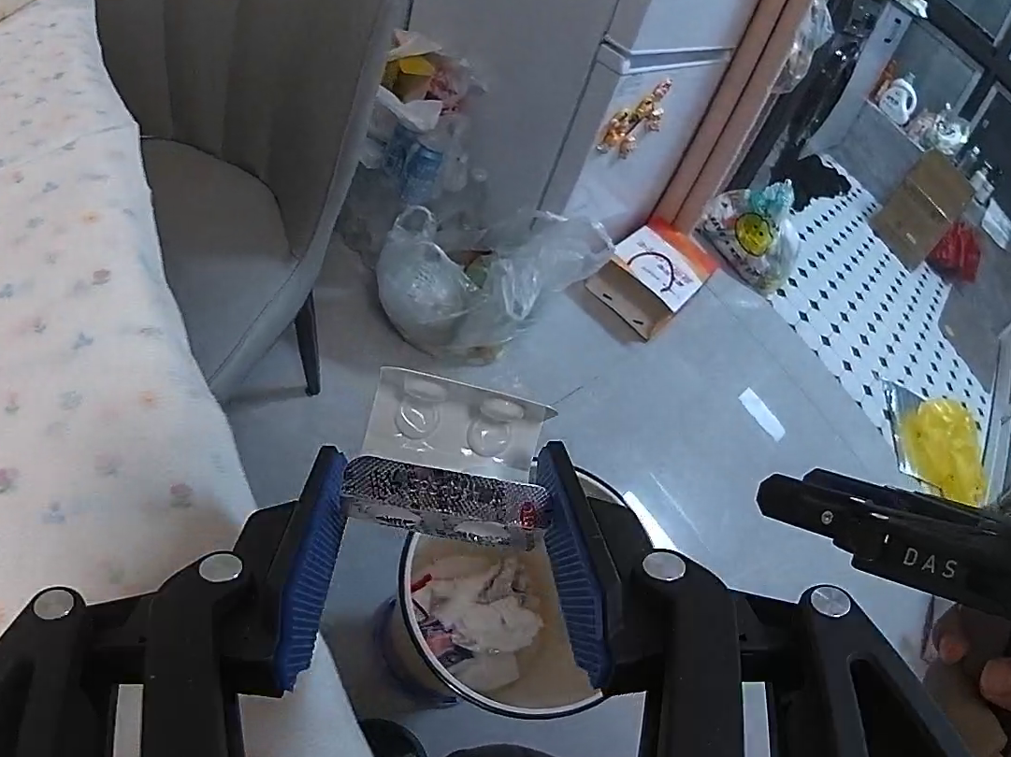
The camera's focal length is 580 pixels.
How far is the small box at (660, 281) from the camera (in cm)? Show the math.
Physical size ≈ 20.0 cm
Edges: (617, 243), (685, 303)
Apparent size = √((685 − 617)² + (303 − 243)²) = 91 px
Depth = focal length × physical size ÷ apparent size = 580 × 20.0 ÷ 91 = 127.5 cm
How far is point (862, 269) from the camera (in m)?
1.675
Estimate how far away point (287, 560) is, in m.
0.083
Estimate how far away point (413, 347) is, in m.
1.093
